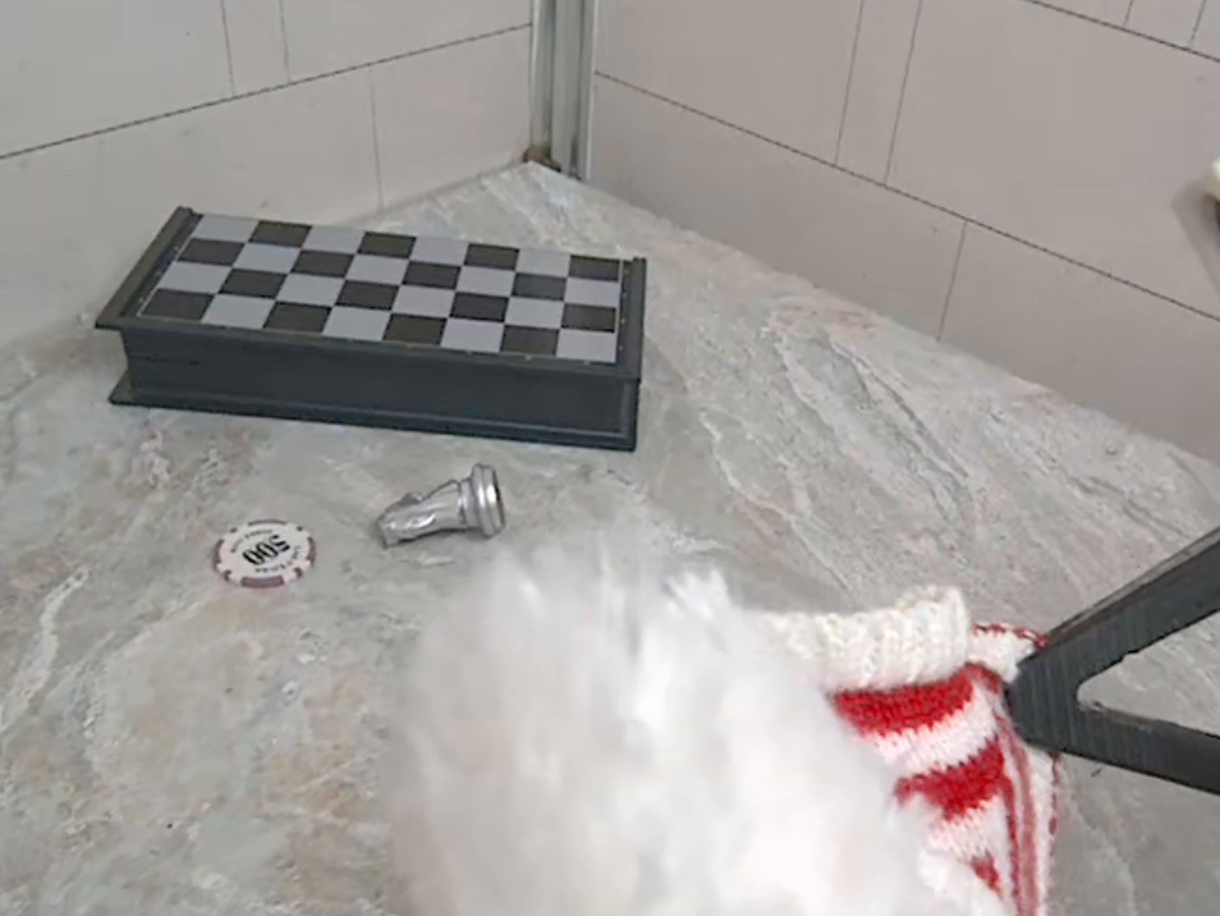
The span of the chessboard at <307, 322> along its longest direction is 9.6 inches.
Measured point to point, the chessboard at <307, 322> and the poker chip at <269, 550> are 5.0 inches apart.
